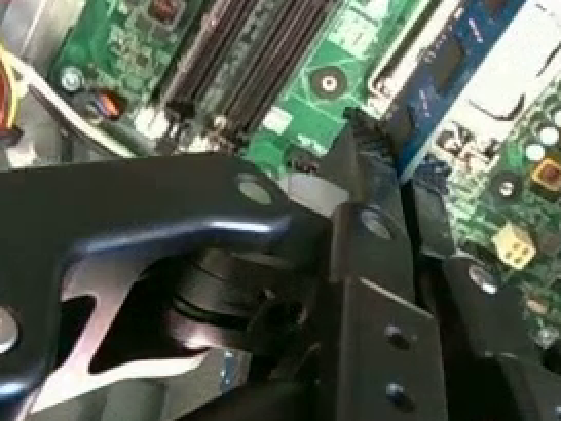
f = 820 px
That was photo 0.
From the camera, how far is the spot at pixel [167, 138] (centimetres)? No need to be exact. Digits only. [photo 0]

27

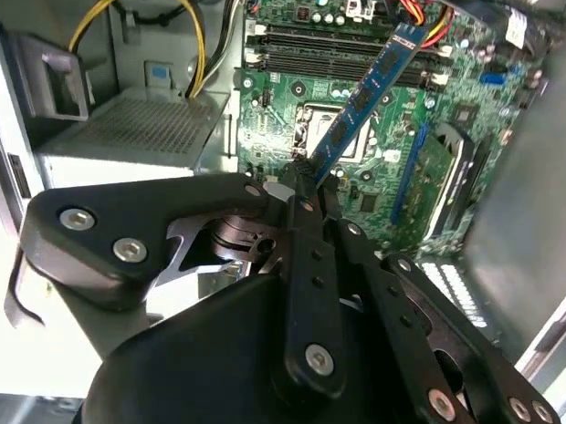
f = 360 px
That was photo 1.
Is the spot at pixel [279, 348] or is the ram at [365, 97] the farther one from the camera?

ram at [365, 97]

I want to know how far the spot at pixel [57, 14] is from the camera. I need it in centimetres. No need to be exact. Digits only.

22

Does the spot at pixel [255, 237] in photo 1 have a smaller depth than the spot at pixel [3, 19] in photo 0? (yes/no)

yes

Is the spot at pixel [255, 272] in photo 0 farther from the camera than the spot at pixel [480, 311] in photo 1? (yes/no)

no

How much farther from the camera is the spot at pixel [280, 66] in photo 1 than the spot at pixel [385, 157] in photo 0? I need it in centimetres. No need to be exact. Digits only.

14

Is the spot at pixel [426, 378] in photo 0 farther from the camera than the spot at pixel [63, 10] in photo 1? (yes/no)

no

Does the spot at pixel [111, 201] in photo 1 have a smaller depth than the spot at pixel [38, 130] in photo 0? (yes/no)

yes

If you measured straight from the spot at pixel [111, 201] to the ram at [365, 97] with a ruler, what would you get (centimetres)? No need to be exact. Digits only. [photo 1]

11

